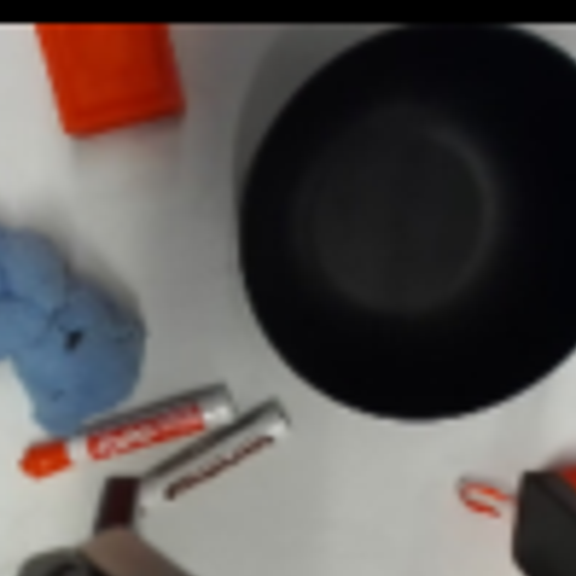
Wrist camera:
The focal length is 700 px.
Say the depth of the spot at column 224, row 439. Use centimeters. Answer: Roughly 37.7 centimeters from the viewpoint.
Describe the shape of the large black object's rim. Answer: Round, like a circle
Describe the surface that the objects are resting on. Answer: A plain, light grey or white surface
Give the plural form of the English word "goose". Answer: Geese
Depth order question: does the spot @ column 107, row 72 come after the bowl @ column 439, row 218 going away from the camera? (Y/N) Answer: N.
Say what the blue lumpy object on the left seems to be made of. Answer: It seems to be made of a soft material, such as fabric or plush.
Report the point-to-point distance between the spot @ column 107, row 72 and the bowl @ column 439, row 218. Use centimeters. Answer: Straight line: 18.1 centimeters.
